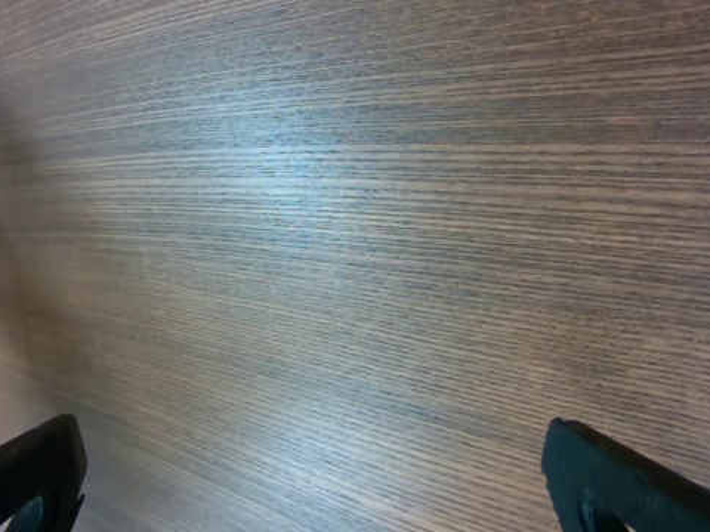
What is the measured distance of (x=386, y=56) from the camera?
0.547 feet

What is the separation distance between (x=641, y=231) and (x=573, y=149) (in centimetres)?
3.0

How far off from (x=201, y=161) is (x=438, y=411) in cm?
14.7

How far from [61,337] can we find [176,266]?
0.124 metres

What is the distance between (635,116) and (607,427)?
0.093 metres

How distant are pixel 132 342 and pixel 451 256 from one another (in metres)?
0.187

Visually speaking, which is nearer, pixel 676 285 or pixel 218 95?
pixel 676 285

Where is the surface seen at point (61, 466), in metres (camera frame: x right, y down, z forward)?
(-0.053, 0.036, 0.082)

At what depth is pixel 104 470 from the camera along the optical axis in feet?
0.956

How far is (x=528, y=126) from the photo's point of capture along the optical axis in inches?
5.89

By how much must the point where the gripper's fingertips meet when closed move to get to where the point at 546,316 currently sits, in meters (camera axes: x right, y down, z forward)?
(0.067, -0.018, 0.061)

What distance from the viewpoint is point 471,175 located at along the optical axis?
0.524 feet

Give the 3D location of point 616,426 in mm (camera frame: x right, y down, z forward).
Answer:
(79, 49, 151)

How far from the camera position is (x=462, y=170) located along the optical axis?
161 millimetres

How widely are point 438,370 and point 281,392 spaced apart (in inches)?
2.95

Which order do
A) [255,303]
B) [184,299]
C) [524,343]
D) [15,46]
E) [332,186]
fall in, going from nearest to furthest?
1. [524,343]
2. [332,186]
3. [255,303]
4. [184,299]
5. [15,46]

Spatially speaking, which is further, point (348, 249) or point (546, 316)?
point (348, 249)

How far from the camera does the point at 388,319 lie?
182mm

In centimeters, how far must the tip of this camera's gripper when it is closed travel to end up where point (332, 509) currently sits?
13.5

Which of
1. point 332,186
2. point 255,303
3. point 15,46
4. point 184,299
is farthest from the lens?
point 15,46

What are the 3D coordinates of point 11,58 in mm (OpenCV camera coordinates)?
(-209, -127, 275)

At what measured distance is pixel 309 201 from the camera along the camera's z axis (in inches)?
7.50

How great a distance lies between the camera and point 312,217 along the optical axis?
7.51 inches

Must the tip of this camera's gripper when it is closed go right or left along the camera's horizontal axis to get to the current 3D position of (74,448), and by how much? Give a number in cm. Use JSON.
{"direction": "left", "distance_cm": 4.7}

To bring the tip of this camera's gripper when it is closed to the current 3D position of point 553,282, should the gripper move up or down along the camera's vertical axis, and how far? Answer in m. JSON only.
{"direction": "up", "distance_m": 0.029}

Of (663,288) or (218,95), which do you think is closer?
(663,288)

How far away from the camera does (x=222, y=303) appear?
22.1 centimetres
